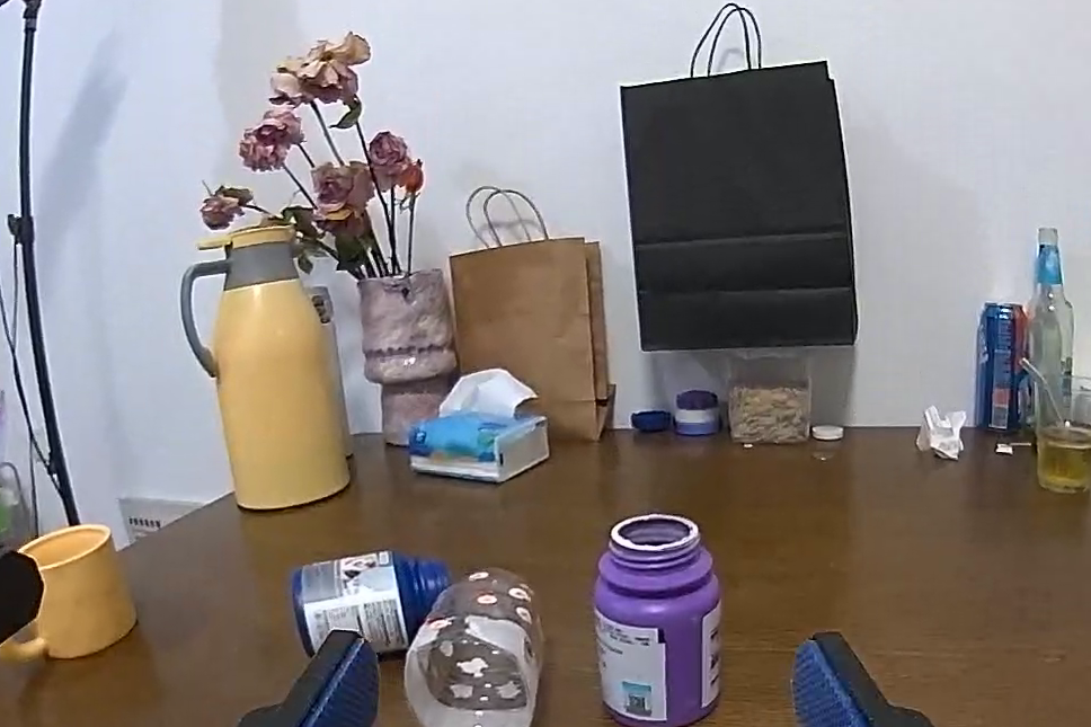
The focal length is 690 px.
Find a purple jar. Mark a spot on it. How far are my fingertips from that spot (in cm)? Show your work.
Where the fingertips would meet: pixel (591, 643), depth ≈ 12.9 cm
Purple jar: pixel (656, 638), depth ≈ 31.2 cm
Ahead = object depth - fingertip depth = 31.2 - 12.9 = 18.3 cm
Right of the fingertips ≈ 3.1 cm
Down from the fingertips ≈ 4.9 cm
Distance = sqrt(ahead^2 + right^2 + down^2) = sqrt(18.3^2 + 3.1^2 + 4.9^2) = 19.2 cm
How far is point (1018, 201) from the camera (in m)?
0.72
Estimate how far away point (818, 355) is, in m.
0.86
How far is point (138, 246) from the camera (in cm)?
113.2
